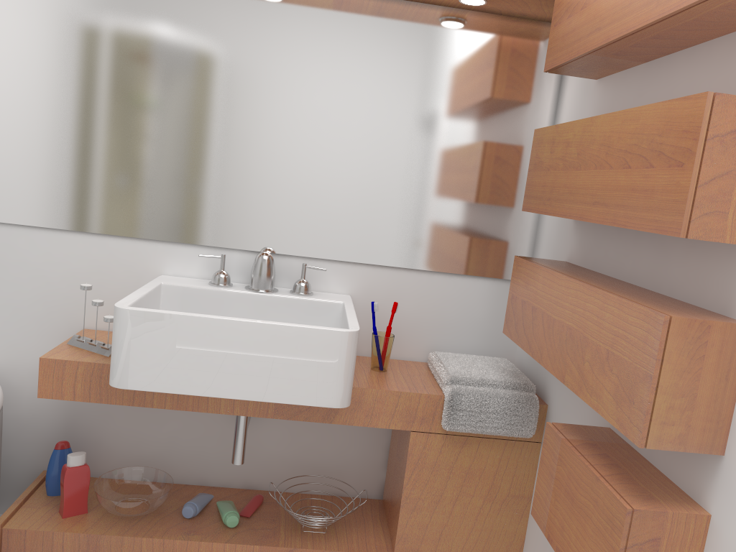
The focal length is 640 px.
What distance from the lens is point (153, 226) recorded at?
215 centimetres

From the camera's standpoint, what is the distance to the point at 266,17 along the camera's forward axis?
2.08 metres

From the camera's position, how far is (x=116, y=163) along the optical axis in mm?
2111

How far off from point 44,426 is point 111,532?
513mm

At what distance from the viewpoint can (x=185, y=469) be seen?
2300 millimetres

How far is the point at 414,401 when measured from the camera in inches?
76.8

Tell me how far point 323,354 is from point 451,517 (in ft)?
2.44

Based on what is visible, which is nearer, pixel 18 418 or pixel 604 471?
pixel 604 471

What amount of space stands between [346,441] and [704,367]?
1449 mm

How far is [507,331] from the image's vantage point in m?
1.94

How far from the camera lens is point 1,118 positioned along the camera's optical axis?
2.06 m

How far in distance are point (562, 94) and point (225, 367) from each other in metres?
1.42

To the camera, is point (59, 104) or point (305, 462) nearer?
point (59, 104)

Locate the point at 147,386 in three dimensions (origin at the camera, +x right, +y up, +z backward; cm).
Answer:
(-58, -29, -169)

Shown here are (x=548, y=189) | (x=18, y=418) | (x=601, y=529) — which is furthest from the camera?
(x=18, y=418)

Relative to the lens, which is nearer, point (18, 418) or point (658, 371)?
point (658, 371)

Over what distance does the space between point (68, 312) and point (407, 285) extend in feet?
3.84

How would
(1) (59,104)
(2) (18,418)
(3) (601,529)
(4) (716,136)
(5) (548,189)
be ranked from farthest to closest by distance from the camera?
(2) (18,418) → (1) (59,104) → (5) (548,189) → (3) (601,529) → (4) (716,136)

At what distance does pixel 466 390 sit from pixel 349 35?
3.97ft

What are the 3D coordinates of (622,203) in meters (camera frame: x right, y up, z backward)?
(0.52, 0.15, -1.31)

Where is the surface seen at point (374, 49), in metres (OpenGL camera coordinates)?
(0.02, 0.75, -2.12)

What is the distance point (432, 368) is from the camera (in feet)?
7.19

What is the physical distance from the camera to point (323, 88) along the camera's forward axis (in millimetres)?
2126
